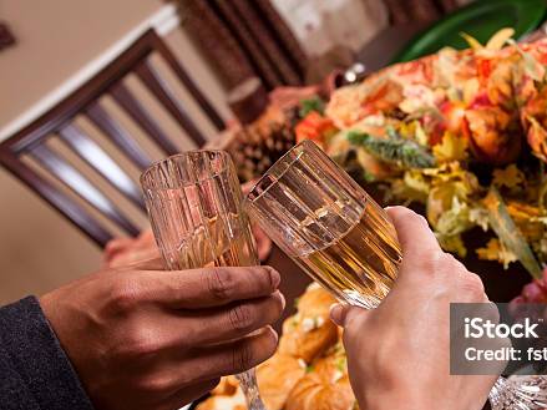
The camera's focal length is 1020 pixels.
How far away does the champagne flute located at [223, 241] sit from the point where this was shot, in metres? It's roughly 0.583 m from the lens.
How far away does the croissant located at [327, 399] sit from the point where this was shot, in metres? It's roughly 0.667 m from the lens.
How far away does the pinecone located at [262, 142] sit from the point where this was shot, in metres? It's roughly 1.059 m from the lens.
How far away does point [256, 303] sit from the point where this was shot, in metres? It's roughly 0.569 m from the lens.
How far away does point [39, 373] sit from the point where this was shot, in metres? It's roughly 0.569 m from the lens.
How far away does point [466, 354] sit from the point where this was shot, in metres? It's roughly 0.498 m from the lens.
